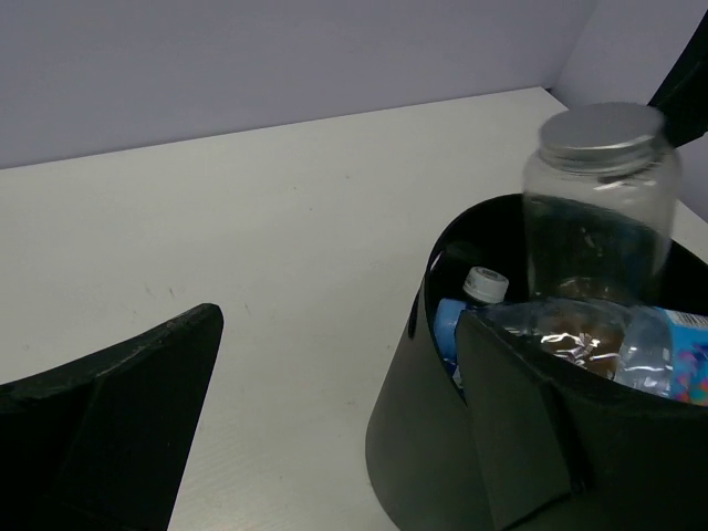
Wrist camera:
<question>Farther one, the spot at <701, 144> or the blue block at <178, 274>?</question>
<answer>not found</answer>
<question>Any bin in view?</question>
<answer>yes</answer>
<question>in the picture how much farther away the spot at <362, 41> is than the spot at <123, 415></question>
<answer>55.9 cm</answer>
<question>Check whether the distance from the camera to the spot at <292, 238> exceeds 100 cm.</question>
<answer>no</answer>
